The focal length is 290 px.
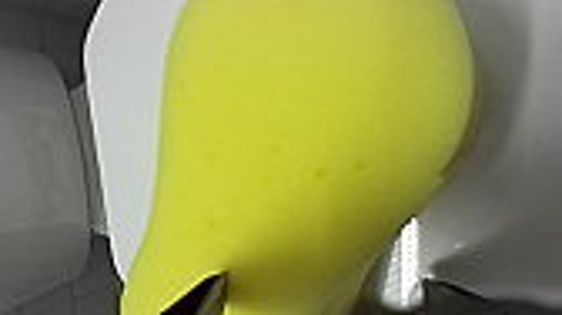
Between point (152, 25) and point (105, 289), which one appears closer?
point (152, 25)

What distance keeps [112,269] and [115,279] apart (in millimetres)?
28

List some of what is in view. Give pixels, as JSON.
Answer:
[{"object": "sponge", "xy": [309, 152]}]

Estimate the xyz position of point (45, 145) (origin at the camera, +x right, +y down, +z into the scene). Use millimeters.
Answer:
(-309, -20, 394)

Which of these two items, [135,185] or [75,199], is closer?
[135,185]

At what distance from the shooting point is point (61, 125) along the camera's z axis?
1.343 ft

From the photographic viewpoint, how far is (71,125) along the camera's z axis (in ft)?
1.372

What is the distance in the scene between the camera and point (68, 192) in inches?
16.22

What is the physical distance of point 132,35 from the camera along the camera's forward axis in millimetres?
248

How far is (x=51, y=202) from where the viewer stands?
1.308 feet

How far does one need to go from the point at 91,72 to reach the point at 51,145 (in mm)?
168

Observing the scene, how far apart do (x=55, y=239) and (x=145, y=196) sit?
0.778 feet

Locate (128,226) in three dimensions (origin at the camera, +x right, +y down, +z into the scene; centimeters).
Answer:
(-15.1, 6.9, 30.4)

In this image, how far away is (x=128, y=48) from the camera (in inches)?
10.01

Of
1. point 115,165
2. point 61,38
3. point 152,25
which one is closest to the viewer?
point 152,25

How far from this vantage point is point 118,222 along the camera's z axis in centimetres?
31.5

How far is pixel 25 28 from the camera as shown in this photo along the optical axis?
50.6 cm

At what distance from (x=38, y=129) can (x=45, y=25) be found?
0.868 ft
